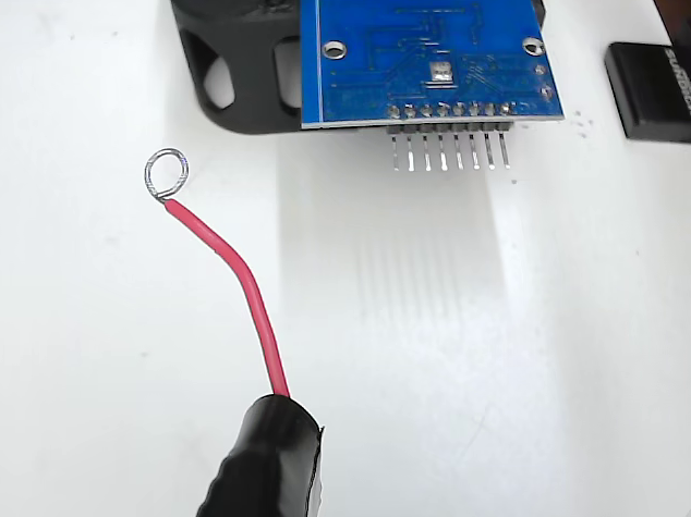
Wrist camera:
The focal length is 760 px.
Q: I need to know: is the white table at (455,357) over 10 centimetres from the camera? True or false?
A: True
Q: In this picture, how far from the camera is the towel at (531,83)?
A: Can't see any towel
